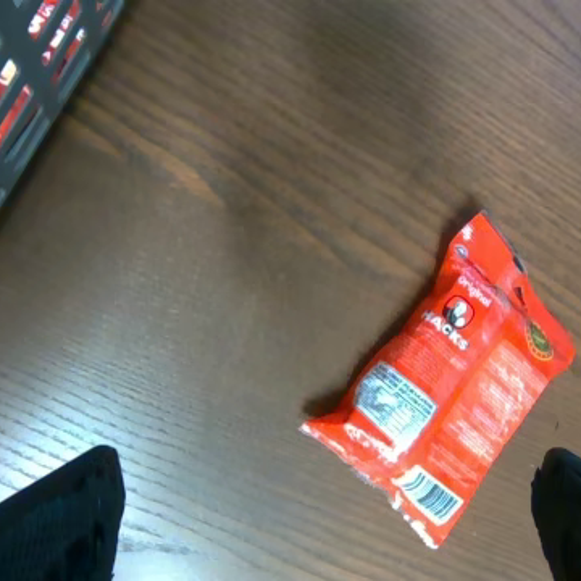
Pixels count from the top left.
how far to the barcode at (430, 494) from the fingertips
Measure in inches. Roughly 8.9 inches.
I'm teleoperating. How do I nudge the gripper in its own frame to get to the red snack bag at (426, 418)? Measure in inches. 2.2 inches right, then 4.7 inches down, then 6.2 inches forward.
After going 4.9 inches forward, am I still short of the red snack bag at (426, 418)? Yes.
